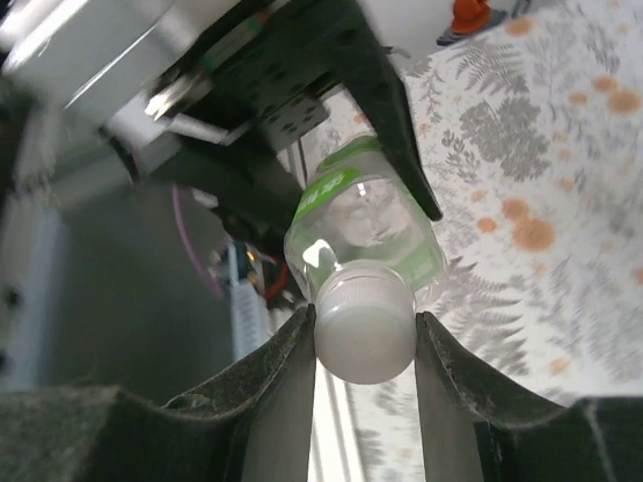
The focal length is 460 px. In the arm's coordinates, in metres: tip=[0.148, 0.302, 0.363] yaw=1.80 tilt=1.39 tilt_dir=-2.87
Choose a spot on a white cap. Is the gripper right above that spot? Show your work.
White cap: pixel (365, 326)
Spot straight below the gripper: (367, 318)
Error right in the picture ≈ 0.002 m
Error up in the picture ≈ -0.008 m
Picture right, in the arm's axes = (cos(yaw), sin(yaw)) = (cos(1.80), sin(1.80)) = (-0.227, 0.974)
Picture up, in the arm's axes = (-sin(yaw), cos(yaw)) = (-0.974, -0.227)
Move = error right · picture right + error up · picture up = 0.002 · (-0.227, 0.974) + (-0.008) · (-0.974, -0.227) = (0.007, 0.004) m
Goal = tip + move = (0.148, 0.302) + (0.007, 0.004) = (0.155, 0.306) m
Length of the move = √(0.007² + 0.004²) = 0.008 m
Lined up (within 0.02 m)? 0.008 < 0.02, so yes
